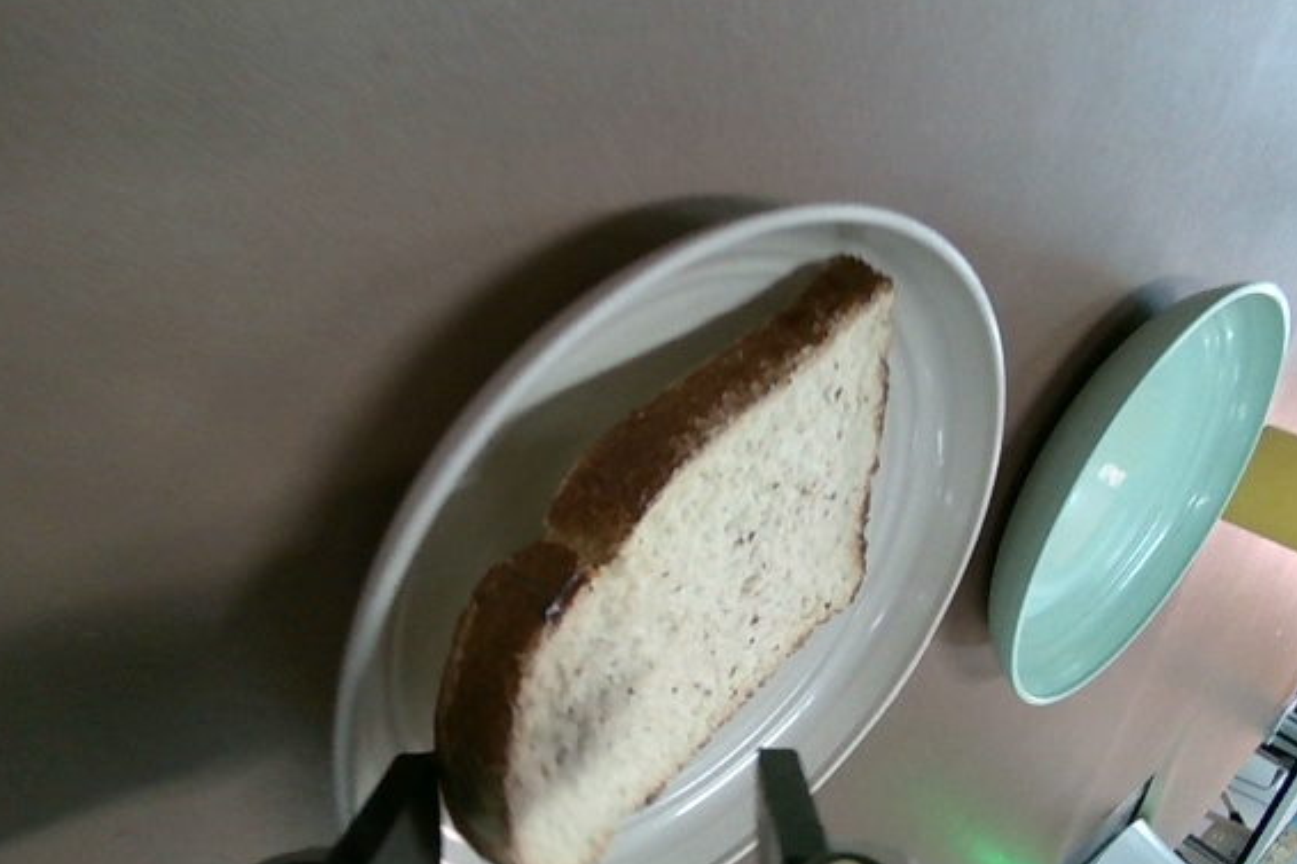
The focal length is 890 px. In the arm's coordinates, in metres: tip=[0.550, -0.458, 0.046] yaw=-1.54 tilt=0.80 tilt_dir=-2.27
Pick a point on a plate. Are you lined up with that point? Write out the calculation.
Plate: at (700, 294)
Spot straight below the gripper: (586, 775)
Offset right in the image ≈ 0.062 m
Offset up in the image ≈ 0.067 m
Image right, in the arm's axes = (cos(yaw), sin(yaw)) = (cos(-1.54), sin(-1.54)) = (0.031, -1.000)
Image up, in the arm's axes = (-sin(yaw), cos(yaw)) = (1.000, 0.031)
Move = offset right × image right + offset up × image up = 0.062 × (0.031, -1.000) + 0.067 × (1.000, 0.031) = (0.069, -0.060) m
New position = tip + move = (0.550, -0.458) + (0.069, -0.060) = (0.619, -0.518) m
Distance to move = √(0.069² + (-0.060)²) = 0.091 m
Lined up (within 0.02 m)? 0.091 ≥ 0.02, so no
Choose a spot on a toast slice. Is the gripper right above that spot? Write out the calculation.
Toast slice: at (704, 530)
Spot straight below the gripper: (586, 775)
Offset right in the image ≈ 0.037 m
Offset up in the image ≈ 0.035 m
Image right, in the arm's axes = (cos(yaw), sin(yaw)) = (cos(-1.54), sin(-1.54)) = (0.031, -1.000)
Image up, in the arm's axes = (-sin(yaw), cos(yaw)) = (1.000, 0.031)
Move = offset right × image right + offset up × image up = 0.037 × (0.031, -1.000) + 0.035 × (1.000, 0.031) = (0.036, -0.036) m
New position = tip + move = (0.550, -0.458) + (0.036, -0.036) = (0.586, -0.494) m
Distance to move = √(0.036² + (-0.036)²) = 0.051 m
Lined up (within 0.02 m)? 0.051 ≥ 0.02, so no
